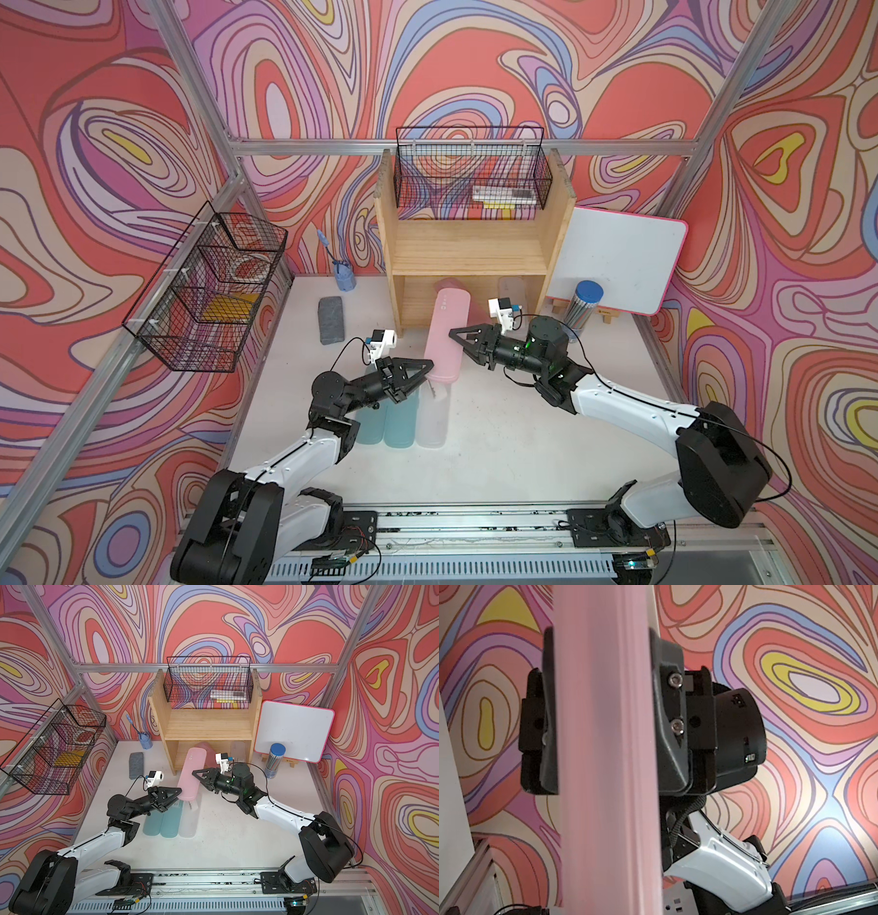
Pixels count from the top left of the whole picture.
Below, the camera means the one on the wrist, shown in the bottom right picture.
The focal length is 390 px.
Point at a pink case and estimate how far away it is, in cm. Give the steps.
Location: (601, 685)
Opposite edges: (557, 733), (654, 729)
Size in pixels = sqrt((654 - 557)^2 + (733 - 729)^2) = 97 px
Actual size: about 1.8 cm
Distance = focal length * actual size / size in pixels = 390 * 1.8 / 97 = 7.2 cm
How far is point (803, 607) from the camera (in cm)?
78.7
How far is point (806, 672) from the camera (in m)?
0.80
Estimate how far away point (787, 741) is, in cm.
81.8
